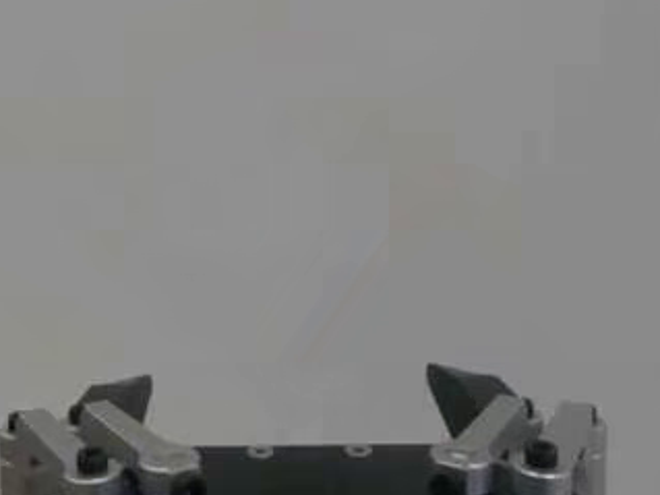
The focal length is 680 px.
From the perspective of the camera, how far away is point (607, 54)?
1.528 ft

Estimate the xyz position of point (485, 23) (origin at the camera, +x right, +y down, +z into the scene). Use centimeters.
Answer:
(10.9, -15.9, 49.3)

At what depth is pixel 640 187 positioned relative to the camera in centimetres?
46.0

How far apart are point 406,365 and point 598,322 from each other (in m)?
0.136

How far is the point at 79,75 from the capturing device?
63.8 cm

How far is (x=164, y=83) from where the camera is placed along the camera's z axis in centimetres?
59.9

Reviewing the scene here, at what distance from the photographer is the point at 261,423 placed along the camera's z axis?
56.7cm

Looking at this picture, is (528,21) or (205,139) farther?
(205,139)

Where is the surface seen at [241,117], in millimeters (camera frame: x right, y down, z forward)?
(-76, -110, 567)

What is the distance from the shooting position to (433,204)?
1.671 feet

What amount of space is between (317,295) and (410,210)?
10.0 cm

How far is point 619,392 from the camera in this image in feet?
1.538

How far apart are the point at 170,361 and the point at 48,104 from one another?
286mm

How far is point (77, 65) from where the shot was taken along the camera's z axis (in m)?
0.639

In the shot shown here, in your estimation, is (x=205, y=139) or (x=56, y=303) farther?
(x=56, y=303)

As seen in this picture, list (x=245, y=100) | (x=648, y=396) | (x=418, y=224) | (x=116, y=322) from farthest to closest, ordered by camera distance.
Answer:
(x=116, y=322) → (x=245, y=100) → (x=418, y=224) → (x=648, y=396)

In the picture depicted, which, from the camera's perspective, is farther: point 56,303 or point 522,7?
point 56,303

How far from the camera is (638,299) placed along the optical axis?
0.463 m

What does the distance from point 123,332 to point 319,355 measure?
0.197 meters

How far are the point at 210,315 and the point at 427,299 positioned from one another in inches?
7.43

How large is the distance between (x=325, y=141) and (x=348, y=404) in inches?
8.10

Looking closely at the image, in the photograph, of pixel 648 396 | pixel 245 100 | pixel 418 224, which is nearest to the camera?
pixel 648 396

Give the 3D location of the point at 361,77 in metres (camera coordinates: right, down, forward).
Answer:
(0.023, -0.131, 0.527)
